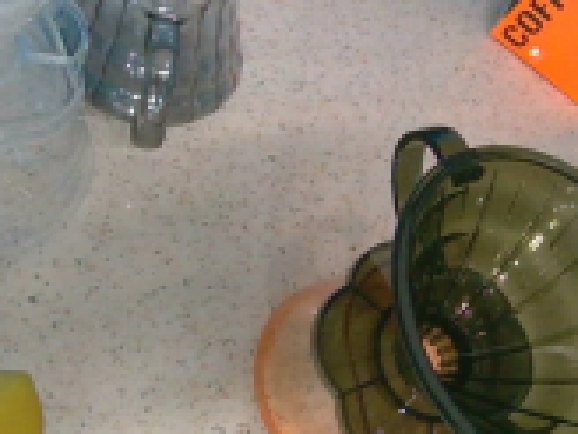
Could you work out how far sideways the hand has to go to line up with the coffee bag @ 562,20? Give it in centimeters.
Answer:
right by 19.6 centimeters
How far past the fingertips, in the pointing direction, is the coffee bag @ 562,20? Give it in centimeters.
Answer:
40.1 centimeters
